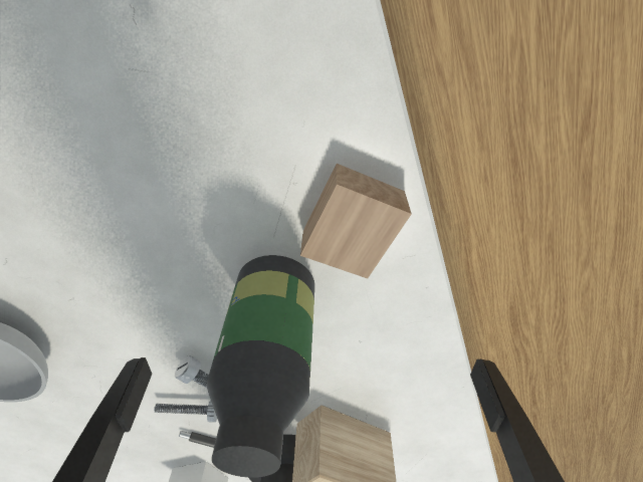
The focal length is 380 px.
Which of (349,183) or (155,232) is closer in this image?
(349,183)

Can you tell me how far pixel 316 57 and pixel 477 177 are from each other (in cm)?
115.5

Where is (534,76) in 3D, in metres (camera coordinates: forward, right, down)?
(1.030, 0.571, -0.440)

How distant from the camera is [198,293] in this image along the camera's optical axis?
0.264m

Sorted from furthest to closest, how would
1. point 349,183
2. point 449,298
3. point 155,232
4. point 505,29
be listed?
point 505,29 → point 449,298 → point 155,232 → point 349,183

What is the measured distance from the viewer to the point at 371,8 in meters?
0.161

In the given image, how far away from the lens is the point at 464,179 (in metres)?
1.216

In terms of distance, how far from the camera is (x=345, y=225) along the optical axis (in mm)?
199

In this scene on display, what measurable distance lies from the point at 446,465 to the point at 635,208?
128.9 centimetres

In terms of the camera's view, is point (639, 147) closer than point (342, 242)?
No

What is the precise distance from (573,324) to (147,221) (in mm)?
1832

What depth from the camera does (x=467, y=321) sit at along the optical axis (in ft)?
5.280

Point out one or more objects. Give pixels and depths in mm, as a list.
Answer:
- bottle [261,365]: 179 mm
- plug [198,438]: 373 mm
- block [354,222]: 197 mm
- bolt [191,372]: 292 mm

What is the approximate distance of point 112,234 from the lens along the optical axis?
0.771 ft

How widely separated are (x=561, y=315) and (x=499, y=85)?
1028 millimetres

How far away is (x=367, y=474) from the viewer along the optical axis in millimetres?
321

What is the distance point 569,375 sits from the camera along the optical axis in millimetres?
1812

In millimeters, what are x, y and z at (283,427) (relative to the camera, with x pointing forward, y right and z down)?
(179, -18, 87)
